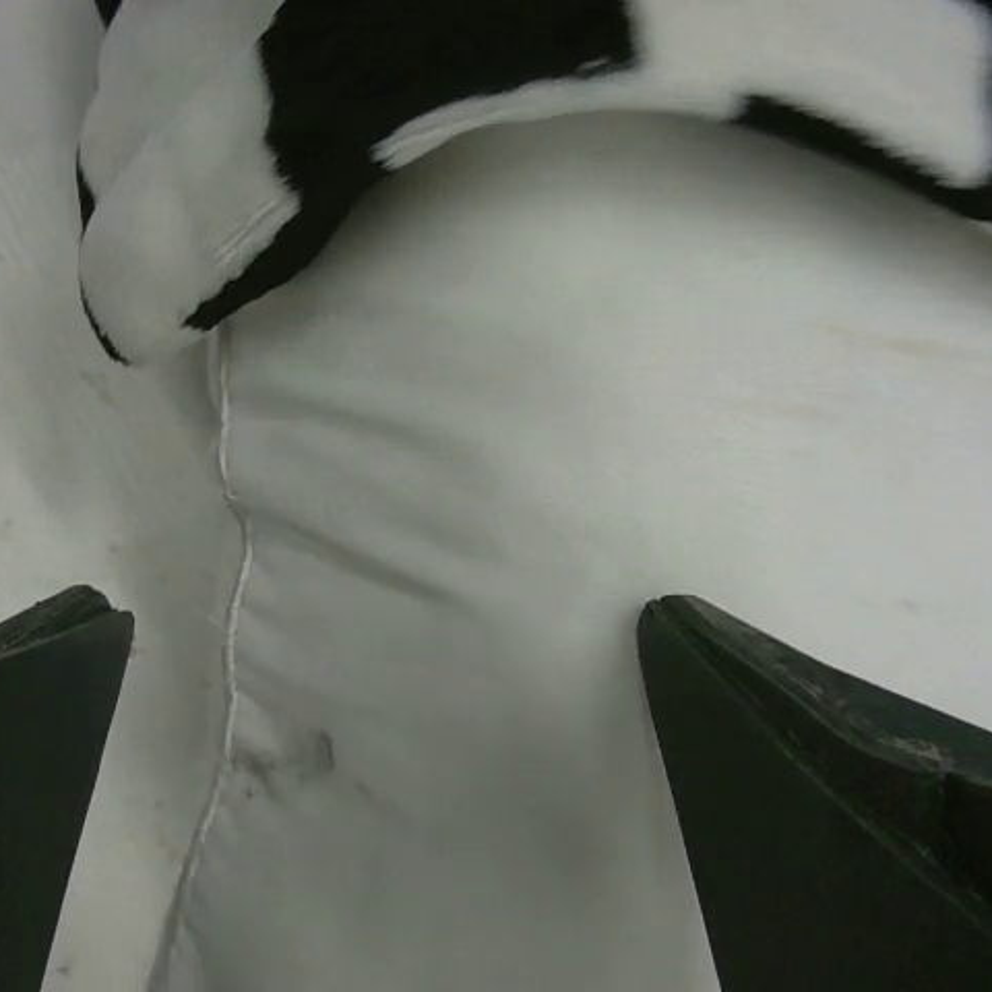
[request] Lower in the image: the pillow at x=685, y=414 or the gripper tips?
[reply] the gripper tips
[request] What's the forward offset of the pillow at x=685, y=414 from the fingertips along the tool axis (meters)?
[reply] 0.022
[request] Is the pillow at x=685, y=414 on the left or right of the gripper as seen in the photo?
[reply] right
